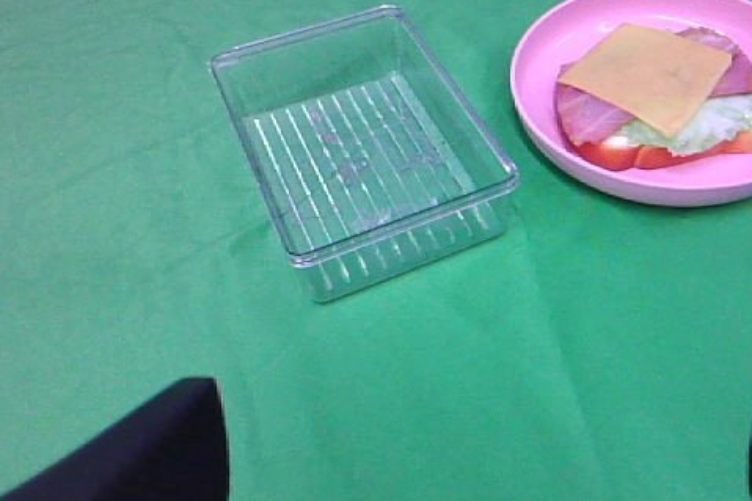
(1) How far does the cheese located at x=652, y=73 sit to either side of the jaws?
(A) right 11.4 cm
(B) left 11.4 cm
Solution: (A)
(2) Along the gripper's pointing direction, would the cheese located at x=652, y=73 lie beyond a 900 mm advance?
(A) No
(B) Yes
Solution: (A)
